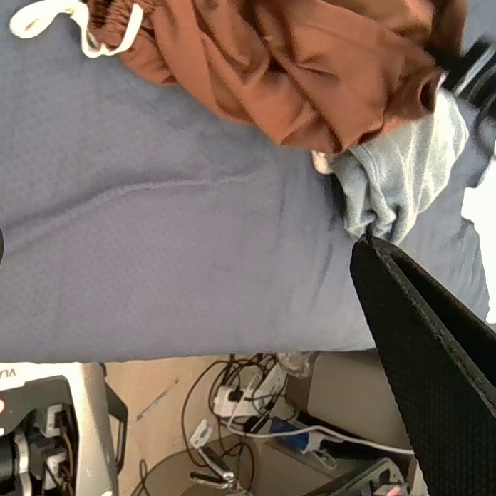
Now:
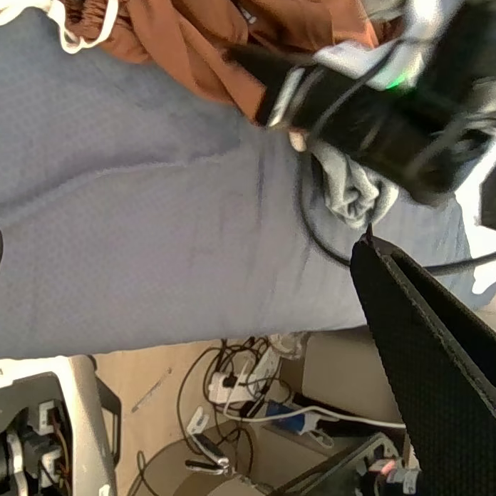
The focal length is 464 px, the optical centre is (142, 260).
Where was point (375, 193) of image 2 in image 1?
[392, 217]
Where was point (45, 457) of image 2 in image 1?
[50, 459]
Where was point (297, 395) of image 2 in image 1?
[302, 413]
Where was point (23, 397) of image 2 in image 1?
[33, 399]
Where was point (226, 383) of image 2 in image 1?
[231, 396]
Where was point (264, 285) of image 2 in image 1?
[279, 304]
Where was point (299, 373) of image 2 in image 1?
[305, 392]
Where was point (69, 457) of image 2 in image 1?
[74, 461]
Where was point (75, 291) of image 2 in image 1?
[98, 300]
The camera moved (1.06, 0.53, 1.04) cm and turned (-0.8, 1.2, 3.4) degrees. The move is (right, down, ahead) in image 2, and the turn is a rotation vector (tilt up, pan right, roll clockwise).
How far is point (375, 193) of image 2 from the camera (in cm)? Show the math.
Same point in image 1: (392, 217)
Lens distortion: small
Without the rotation = (392, 217) rotated by (0.8, -1.2, -3.4) degrees = (377, 197)
Shift in y = 197 - 193 = 4 px, too small to triangulate
Depth ≈ 54.9 cm
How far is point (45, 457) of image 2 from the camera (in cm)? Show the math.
Same point in image 1: (50, 459)
Lens distortion: small
Without the rotation = (50, 459) rotated by (0.8, -1.2, -3.4) degrees = (52, 458)
Shift in x = 52 - 45 = 7 px, too small to triangulate
Depth ≈ 80.6 cm
